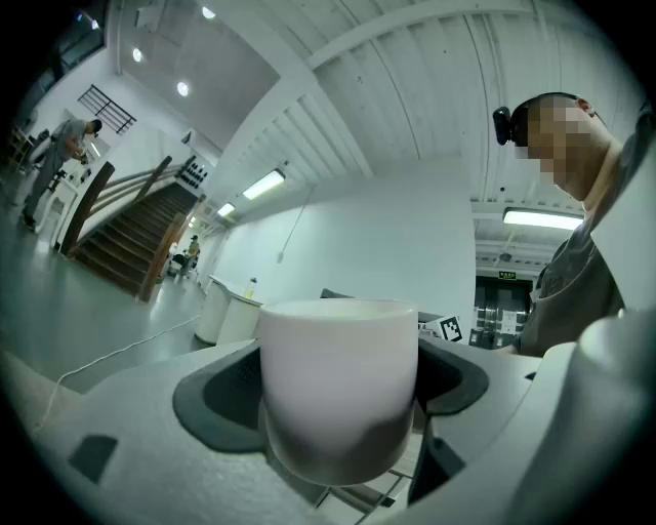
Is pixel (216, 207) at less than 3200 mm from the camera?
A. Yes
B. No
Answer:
B
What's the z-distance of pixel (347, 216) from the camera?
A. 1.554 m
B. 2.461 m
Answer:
A
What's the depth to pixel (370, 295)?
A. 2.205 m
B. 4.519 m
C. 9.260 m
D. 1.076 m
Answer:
D
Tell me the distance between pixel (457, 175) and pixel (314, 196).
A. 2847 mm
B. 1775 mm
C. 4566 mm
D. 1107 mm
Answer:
B
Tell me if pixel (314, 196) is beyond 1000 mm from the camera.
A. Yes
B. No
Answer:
A
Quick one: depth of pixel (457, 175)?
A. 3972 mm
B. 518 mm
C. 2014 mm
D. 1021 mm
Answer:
D
